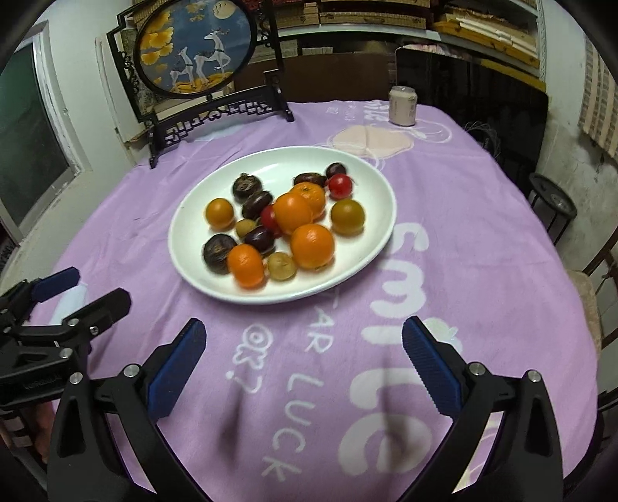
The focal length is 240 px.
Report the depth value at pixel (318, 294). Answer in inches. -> 8.2 in
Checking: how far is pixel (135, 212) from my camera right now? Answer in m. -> 0.345 m
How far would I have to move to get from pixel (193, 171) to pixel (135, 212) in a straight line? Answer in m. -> 0.138 m
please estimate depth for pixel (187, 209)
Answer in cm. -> 27.4 cm
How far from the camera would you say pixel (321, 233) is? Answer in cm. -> 19.9 cm
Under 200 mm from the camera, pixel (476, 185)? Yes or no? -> no
